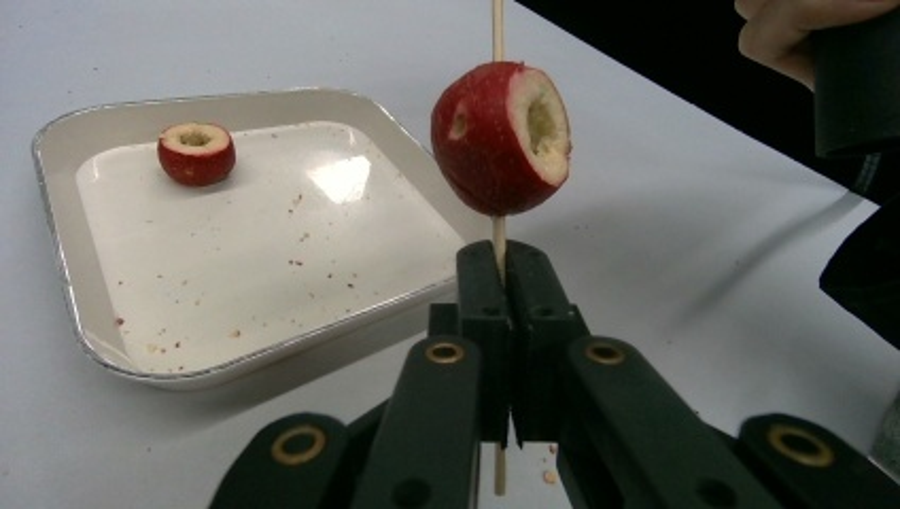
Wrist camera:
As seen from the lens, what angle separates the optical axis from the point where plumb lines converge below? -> about 48°
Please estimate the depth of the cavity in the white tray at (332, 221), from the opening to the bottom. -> about 0.6 inches
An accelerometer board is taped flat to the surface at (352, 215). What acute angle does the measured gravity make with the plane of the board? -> about 89°
